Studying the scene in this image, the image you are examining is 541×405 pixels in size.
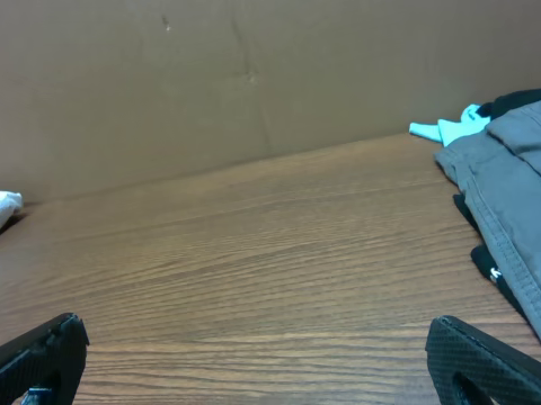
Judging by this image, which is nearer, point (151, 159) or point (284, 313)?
point (284, 313)

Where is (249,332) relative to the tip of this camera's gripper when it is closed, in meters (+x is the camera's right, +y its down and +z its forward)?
(-0.015, 0.081, 0.229)

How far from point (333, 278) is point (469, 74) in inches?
16.00

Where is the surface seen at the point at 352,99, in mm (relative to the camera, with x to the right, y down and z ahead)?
(130, -164, 584)

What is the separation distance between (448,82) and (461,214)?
0.882ft

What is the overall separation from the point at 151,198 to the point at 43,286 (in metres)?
0.215

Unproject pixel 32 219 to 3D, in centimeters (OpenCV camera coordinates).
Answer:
(-46.0, 3.4, 68.4)

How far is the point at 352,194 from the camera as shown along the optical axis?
477 millimetres

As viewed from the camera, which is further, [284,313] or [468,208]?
[468,208]

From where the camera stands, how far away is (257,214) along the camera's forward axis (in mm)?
491

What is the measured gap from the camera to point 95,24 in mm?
545

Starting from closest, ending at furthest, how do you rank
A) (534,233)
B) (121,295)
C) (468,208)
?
(534,233) → (468,208) → (121,295)

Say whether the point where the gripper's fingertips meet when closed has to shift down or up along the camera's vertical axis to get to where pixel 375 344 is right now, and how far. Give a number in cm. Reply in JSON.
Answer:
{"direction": "down", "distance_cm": 7.5}

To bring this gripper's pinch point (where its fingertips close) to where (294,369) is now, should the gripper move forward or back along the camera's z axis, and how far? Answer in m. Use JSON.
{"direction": "forward", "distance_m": 0.187}

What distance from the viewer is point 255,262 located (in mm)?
405

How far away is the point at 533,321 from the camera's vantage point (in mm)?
258

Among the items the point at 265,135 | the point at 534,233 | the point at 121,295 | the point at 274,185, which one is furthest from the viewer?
the point at 265,135

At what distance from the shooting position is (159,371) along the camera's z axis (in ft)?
1.017

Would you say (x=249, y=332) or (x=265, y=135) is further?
(x=265, y=135)

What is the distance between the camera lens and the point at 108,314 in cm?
39.0

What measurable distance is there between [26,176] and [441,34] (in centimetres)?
78.1

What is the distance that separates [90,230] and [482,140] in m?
0.574

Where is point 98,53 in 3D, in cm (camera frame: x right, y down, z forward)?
(-27.4, -23.8, 56.9)

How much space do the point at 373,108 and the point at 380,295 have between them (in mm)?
359

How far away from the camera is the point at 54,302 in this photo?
1.428ft

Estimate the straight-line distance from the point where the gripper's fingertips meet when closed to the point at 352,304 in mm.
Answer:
246

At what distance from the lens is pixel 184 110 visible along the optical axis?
61.1 cm
